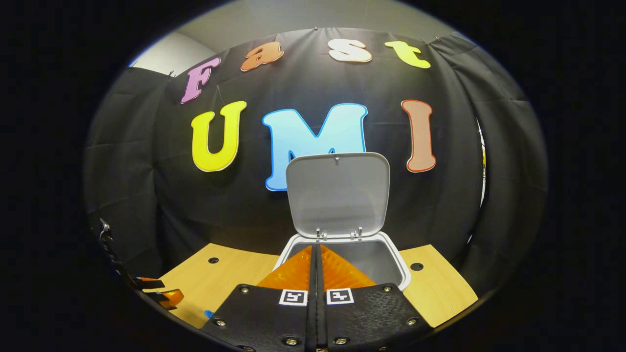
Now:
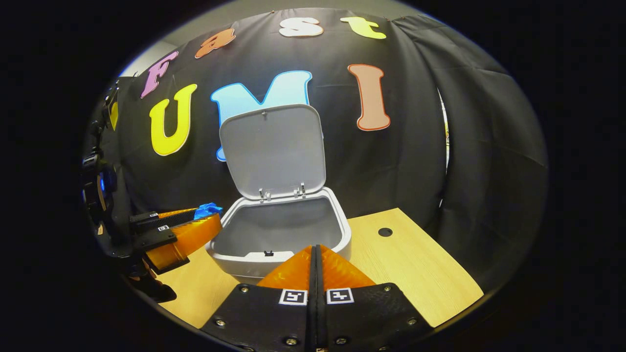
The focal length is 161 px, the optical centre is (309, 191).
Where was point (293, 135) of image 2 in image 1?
[361, 182]
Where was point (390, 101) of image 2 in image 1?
[436, 141]
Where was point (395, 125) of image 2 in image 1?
[439, 165]
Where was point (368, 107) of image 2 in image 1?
[418, 148]
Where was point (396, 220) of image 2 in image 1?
[428, 255]
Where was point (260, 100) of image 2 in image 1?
[315, 133]
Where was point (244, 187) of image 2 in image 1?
[301, 225]
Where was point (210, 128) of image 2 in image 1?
[259, 153]
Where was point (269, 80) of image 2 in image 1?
[325, 111]
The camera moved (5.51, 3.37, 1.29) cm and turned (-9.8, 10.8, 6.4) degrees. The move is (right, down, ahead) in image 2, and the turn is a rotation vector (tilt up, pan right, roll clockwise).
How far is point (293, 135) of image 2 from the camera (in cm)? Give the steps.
Match in image 1: (361, 182)
Lens distortion: too large to triangulate
Depth by eye ≈ 23.2 cm
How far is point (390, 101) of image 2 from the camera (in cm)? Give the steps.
Match in image 1: (436, 141)
Lens distortion: too large to triangulate
Depth by eye ≈ 42.0 cm
